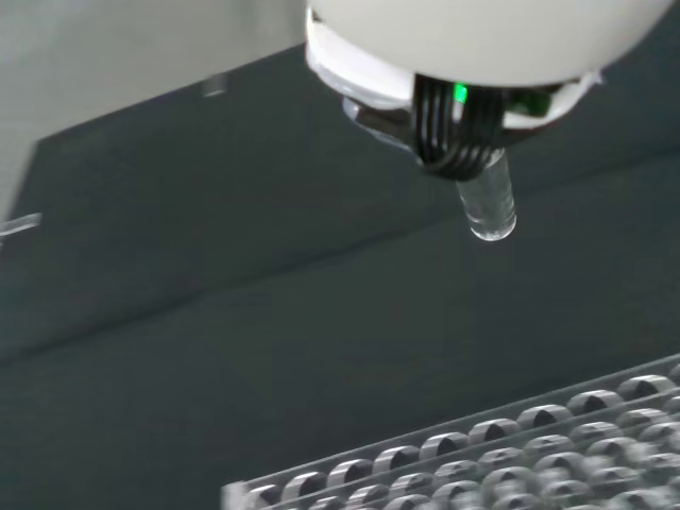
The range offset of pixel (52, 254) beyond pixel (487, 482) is 26.4 cm.
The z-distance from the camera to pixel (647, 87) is 53.0 cm.
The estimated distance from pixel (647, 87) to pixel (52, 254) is 55.1 cm.
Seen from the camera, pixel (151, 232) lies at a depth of 60.5 cm.
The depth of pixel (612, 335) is 40.3 cm.
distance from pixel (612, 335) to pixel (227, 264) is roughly 30.3 cm
